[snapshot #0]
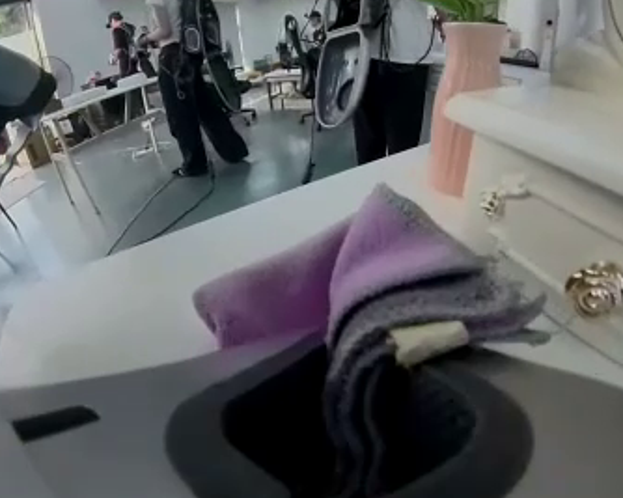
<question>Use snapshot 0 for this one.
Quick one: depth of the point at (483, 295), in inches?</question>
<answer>2.9 inches</answer>
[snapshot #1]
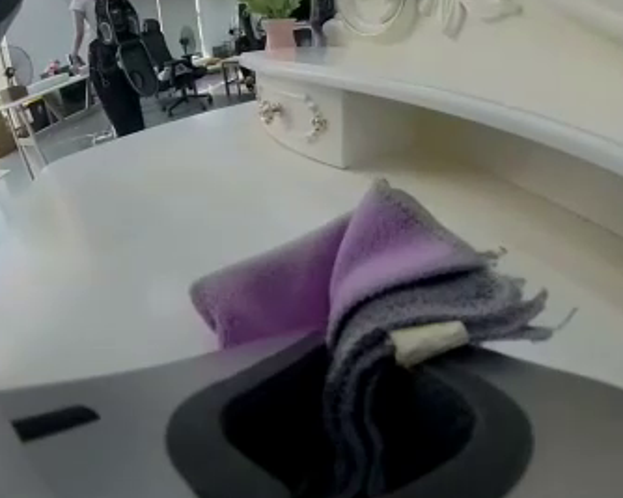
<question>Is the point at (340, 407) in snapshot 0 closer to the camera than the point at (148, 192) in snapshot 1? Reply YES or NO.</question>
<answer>YES</answer>
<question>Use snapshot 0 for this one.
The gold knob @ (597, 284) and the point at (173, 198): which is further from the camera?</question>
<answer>The point at (173, 198)</answer>
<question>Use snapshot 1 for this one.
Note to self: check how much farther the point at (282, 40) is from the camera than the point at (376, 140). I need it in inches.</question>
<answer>3.2 inches</answer>
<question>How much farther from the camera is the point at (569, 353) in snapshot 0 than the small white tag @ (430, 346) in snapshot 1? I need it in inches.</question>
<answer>0.8 inches</answer>
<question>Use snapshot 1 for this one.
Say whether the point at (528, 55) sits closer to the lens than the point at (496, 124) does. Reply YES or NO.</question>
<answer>NO</answer>
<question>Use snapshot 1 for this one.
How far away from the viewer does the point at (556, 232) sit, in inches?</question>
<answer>6.2 inches</answer>
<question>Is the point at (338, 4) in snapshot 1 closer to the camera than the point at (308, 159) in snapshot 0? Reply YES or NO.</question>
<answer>YES</answer>
